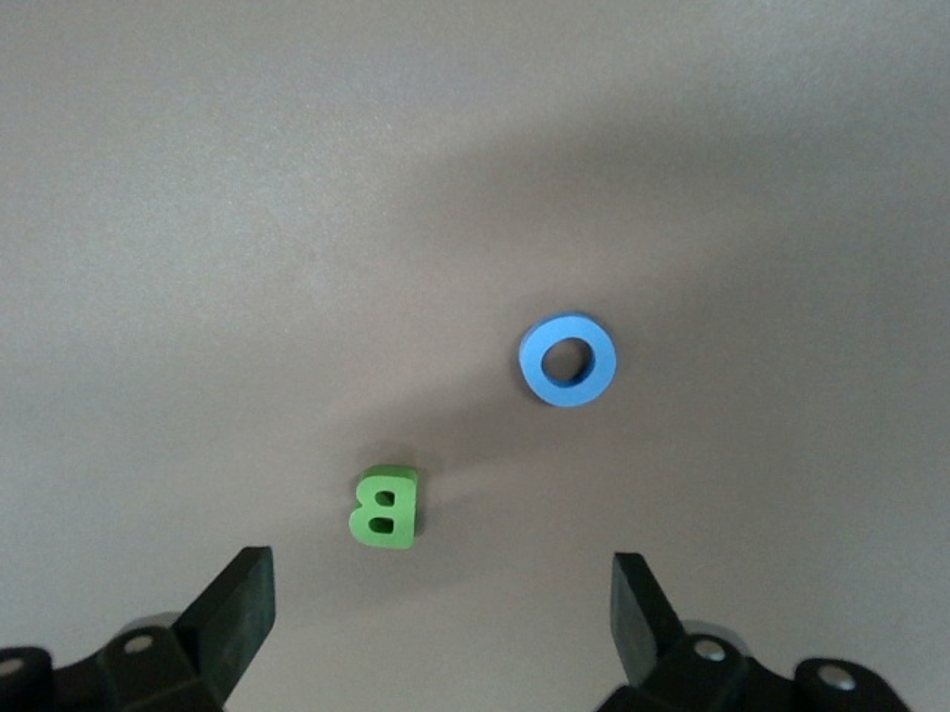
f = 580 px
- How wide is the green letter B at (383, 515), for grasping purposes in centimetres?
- 2.1cm
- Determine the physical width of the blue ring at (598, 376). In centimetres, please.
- 3.2cm
